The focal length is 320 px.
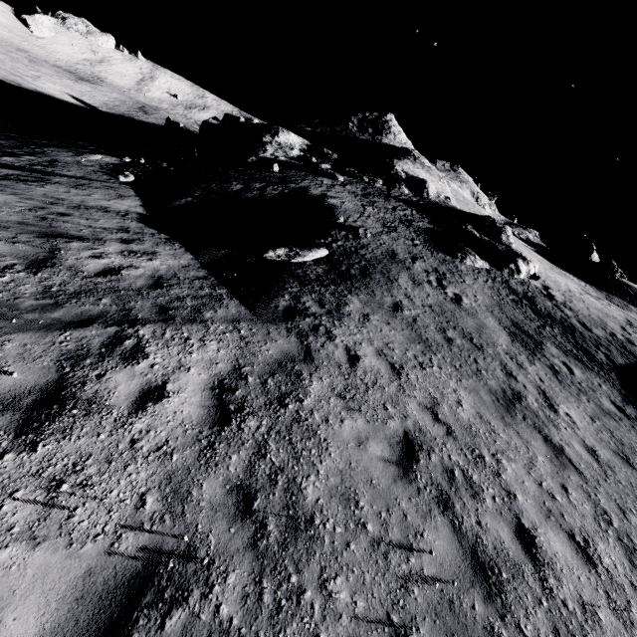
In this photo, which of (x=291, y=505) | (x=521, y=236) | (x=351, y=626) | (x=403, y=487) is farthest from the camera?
(x=521, y=236)

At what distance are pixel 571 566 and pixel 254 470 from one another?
4.73 m

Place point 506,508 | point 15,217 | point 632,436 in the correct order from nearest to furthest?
point 506,508
point 15,217
point 632,436

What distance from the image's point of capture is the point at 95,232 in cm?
896

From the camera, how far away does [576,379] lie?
1066cm

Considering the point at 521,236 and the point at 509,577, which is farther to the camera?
the point at 521,236

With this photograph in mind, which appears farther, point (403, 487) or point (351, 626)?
point (403, 487)

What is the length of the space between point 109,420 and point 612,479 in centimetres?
945

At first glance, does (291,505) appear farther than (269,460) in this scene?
No

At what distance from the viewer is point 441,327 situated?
34.2ft

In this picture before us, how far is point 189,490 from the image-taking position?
12.4 ft

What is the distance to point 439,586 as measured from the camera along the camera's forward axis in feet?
12.1

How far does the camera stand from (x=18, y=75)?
76625 mm

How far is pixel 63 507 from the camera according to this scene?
10.6 ft

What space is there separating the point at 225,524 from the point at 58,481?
5.99 ft

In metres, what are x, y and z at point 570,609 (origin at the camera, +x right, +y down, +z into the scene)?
(3.18, 3.67, 4.02)

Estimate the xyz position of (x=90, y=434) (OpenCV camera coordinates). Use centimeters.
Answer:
(-277, 141, 387)

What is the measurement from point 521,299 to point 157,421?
17.8 metres

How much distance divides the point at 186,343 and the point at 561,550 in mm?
6723

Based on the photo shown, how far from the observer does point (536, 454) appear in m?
6.52

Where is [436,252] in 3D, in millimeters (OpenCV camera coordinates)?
(6718, -3770, 18141)

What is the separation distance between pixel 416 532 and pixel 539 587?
1.71m

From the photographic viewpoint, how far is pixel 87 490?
342cm
